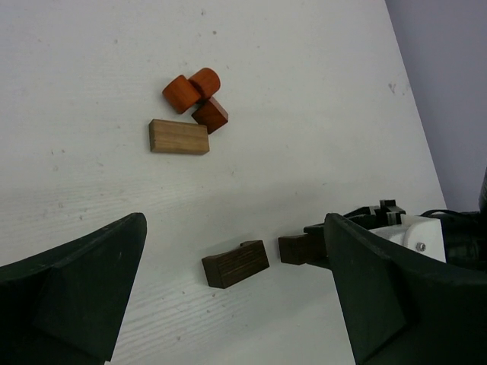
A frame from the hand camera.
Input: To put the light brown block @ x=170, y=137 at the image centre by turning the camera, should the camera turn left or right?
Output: left
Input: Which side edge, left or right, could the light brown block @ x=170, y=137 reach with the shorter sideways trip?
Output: left
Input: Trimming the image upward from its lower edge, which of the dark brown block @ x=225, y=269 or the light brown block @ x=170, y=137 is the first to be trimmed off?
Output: the dark brown block
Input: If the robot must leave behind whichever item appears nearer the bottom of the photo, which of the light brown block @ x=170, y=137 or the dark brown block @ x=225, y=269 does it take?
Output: the light brown block
